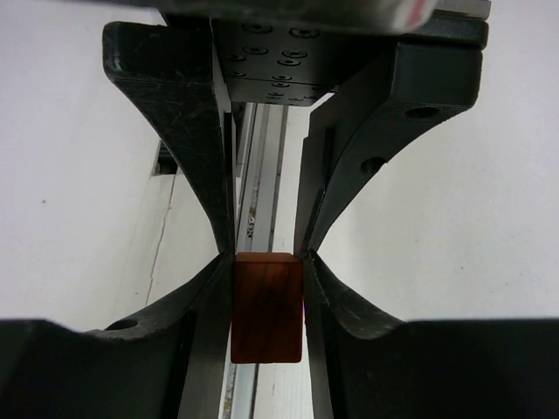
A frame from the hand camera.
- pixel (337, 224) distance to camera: 41.3 cm
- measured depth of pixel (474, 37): 7.5 cm
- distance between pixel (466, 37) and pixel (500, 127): 45.7 cm
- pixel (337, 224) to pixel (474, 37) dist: 34.3 cm
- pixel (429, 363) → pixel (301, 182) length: 13.4 cm
